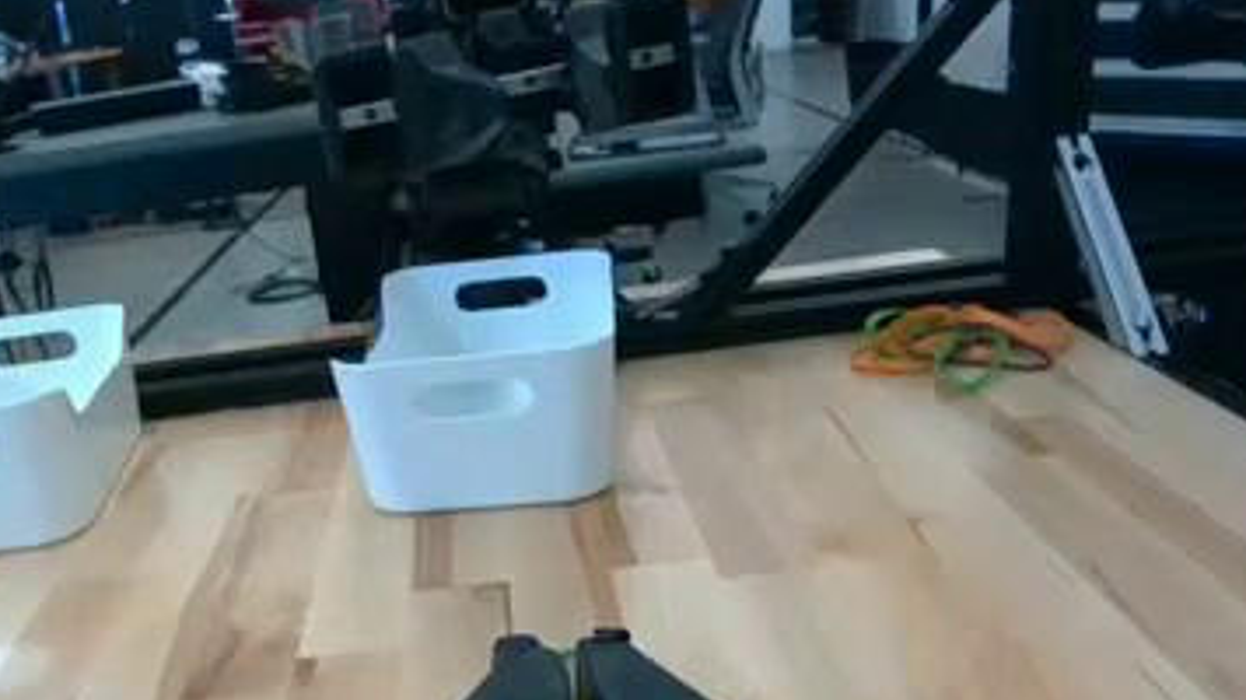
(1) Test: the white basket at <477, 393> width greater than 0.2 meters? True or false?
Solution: false
